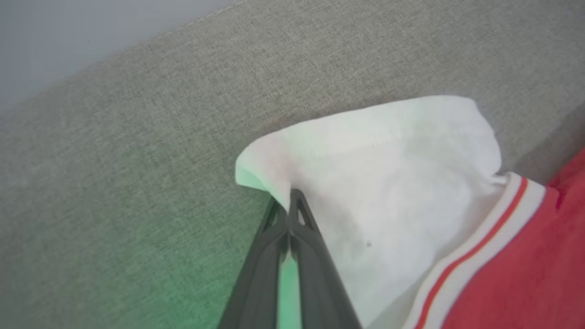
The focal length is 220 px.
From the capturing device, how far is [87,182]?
9.8 cm

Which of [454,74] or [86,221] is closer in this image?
[86,221]

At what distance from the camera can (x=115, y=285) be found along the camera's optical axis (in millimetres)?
92

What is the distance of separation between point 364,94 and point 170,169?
0.346 feet

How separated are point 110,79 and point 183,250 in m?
0.10

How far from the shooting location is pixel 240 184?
10.4cm

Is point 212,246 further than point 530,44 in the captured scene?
No

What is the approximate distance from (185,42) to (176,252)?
107mm

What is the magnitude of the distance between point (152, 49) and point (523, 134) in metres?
0.22

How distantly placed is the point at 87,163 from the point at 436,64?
0.634 feet

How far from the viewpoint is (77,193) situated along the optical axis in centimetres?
9.7

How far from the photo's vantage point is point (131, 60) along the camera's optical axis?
115 millimetres

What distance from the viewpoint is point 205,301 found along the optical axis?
9.5 cm

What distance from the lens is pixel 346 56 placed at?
0.12 metres

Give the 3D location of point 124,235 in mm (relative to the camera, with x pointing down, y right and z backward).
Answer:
(36, -73, -96)

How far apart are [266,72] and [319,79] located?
0.03 metres

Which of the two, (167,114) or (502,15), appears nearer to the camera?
(167,114)

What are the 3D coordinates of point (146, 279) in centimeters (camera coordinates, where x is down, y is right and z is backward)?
(5.5, -6.2, -9.4)

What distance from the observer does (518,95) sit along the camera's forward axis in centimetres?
13.0

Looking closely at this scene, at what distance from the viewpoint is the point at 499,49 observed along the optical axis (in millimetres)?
137

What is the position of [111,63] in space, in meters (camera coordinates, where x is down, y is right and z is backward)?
(-0.049, -0.095, -0.115)
